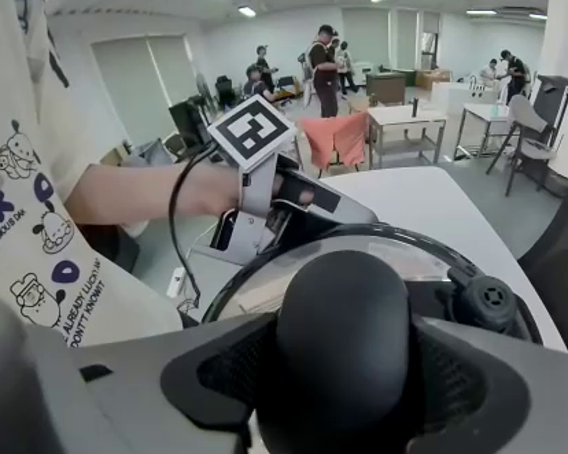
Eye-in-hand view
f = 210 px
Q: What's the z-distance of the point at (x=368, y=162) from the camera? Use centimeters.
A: 213.4
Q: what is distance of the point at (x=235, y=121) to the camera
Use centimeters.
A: 18.2
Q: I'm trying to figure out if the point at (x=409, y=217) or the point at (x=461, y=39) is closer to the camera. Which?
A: point at (x=409, y=217)
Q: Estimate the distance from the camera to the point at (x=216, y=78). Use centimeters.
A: 507.9
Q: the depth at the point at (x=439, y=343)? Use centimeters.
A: 5.2
